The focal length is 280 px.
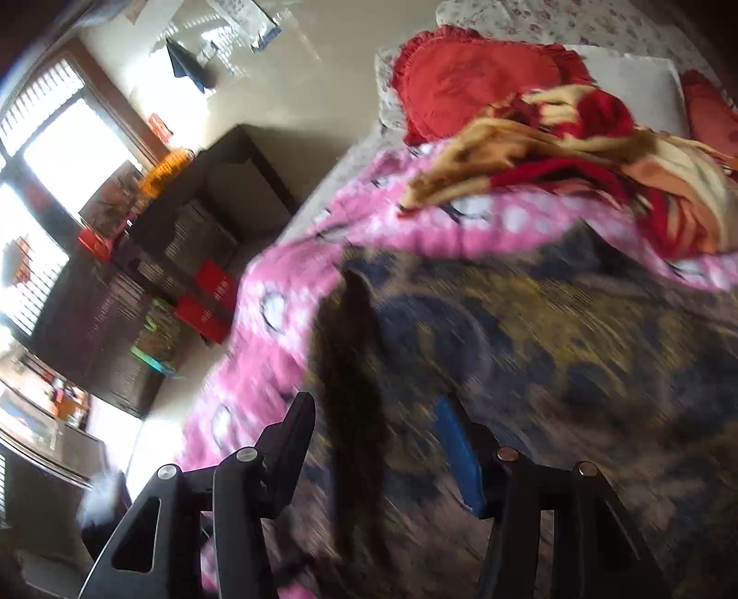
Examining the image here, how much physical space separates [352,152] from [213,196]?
64.01 inches

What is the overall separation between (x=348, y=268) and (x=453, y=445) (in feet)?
0.50

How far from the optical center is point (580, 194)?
0.521 feet

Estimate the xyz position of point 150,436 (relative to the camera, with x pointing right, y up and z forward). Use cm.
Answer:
(-146.9, -72.8, 136.0)

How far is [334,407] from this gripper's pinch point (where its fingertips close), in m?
0.05

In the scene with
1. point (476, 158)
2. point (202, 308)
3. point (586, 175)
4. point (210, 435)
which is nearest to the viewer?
point (586, 175)

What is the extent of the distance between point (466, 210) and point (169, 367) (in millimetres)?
1979

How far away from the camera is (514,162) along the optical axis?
177mm

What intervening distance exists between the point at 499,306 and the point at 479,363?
0.03 meters

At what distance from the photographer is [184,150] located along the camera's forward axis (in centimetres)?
101.3

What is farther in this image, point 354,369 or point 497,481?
point 354,369

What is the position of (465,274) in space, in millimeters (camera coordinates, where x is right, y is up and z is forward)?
(56, 32, 163)

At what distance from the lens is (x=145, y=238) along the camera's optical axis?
872mm

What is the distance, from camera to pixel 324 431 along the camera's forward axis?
0.17 m

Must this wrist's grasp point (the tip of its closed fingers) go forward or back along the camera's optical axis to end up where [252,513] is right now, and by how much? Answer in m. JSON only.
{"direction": "back", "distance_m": 0.078}

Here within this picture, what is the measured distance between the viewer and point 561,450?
4.38 inches

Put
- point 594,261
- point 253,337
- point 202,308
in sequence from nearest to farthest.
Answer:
1. point 594,261
2. point 253,337
3. point 202,308

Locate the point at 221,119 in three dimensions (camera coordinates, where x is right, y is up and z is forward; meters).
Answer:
(-0.844, 1.172, 1.110)

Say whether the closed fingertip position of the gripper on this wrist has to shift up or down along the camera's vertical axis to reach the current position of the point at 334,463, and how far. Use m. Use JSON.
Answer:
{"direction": "down", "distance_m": 0.046}

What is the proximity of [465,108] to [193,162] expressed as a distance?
1.25 meters

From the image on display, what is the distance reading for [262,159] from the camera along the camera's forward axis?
132.8cm

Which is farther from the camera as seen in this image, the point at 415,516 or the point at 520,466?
the point at 415,516

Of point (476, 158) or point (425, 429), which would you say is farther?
point (476, 158)

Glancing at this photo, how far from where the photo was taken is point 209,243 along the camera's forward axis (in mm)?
1904

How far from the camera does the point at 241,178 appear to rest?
147.7 cm

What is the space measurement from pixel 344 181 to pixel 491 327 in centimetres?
51.5

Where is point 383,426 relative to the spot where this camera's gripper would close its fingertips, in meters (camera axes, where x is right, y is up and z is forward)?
(0.006, -0.023, 0.034)
